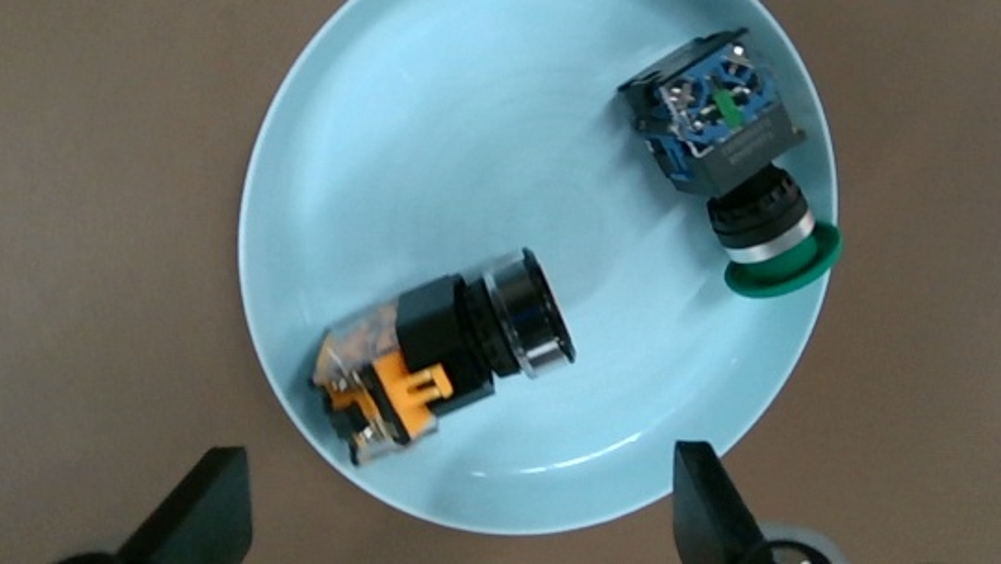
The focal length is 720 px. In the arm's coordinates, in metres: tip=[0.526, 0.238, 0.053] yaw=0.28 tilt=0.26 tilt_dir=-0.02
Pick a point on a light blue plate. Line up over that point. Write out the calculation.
Light blue plate: at (443, 132)
Spot straight below the gripper: (446, 407)
Error right in the image: about 0.007 m
Error up in the image: about 0.069 m
Image right, in the arm's axes = (cos(yaw), sin(yaw)) = (cos(0.28), sin(0.28)) = (0.961, 0.276)
Image up, in the arm's axes = (-sin(yaw), cos(yaw)) = (-0.276, 0.961)
Move = error right * image right + error up * image up = 0.007 * (0.961, 0.276) + 0.069 * (-0.276, 0.961) = (-0.012, 0.068) m
New position = tip + move = (0.526, 0.238) + (-0.012, 0.068) = (0.514, 0.306) m
Length of the move = sqrt((-0.012)^2 + 0.068^2) = 0.069 m
Lined up already (within 0.02 m)? 0.069 >= 0.02, so no
